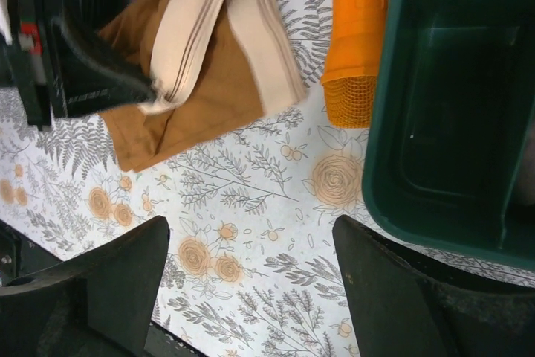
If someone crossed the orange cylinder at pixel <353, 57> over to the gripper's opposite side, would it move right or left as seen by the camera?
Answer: Left
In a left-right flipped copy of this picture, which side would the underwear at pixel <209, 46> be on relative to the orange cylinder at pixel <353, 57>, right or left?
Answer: Right
